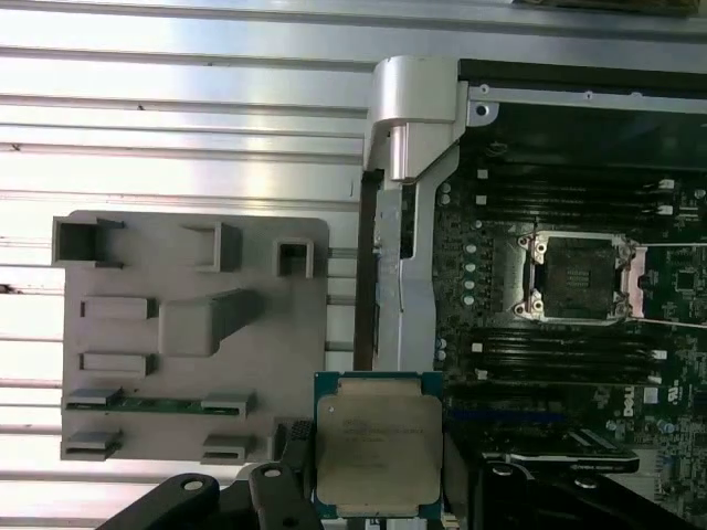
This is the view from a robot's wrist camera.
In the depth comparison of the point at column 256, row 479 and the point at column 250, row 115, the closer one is the point at column 256, row 479.
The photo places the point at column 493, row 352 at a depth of 36 cm.
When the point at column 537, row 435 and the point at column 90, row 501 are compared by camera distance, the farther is the point at column 90, row 501.
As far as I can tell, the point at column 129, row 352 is 36 cm from the camera.
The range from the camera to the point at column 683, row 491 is 36 cm.
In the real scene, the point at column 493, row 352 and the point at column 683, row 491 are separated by 20 cm, point to point.
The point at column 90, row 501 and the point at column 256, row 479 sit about 37 cm from each other.
